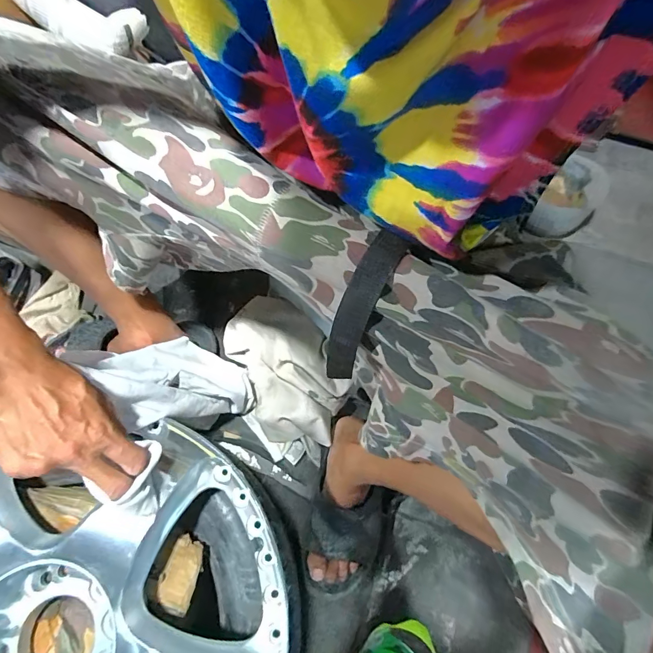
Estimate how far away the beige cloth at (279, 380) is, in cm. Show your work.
Endpoints: (243, 307), (330, 445)
Actual size ~ 25.9 cm
Size in the image = sqrt((330 - 243)**2 + (445 - 307)**2) = 163 px
Focal length ~ 390 px
Distance from the camera = focal length * actual size / size in the image = 390 * 25.9 / 163 = 62.0 cm
